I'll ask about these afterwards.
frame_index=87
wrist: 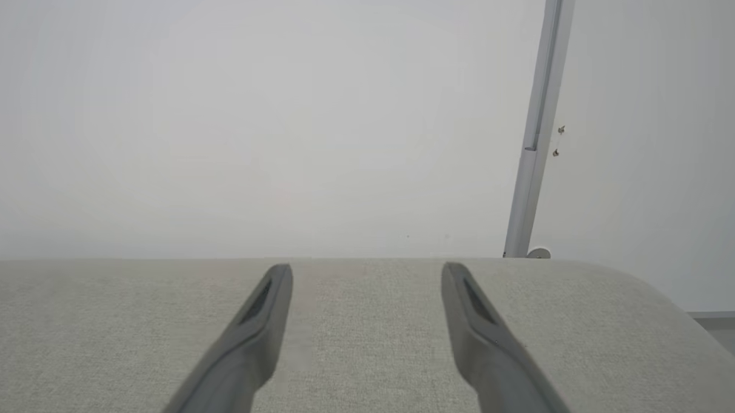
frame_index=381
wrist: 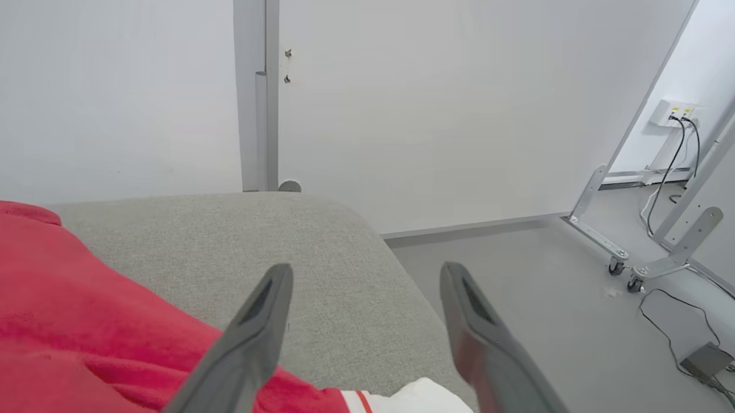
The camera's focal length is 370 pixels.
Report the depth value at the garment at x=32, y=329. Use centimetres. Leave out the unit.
19.0
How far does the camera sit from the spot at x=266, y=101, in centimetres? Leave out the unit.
58.6
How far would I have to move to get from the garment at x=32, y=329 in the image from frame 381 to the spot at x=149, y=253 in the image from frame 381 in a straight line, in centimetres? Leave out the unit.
15.1
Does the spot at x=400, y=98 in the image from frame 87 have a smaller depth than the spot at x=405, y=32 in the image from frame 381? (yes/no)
Yes.
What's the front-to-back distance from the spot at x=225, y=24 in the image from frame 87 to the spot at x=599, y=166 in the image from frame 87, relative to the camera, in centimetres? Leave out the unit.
14.9
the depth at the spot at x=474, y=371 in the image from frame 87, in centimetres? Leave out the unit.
8.0
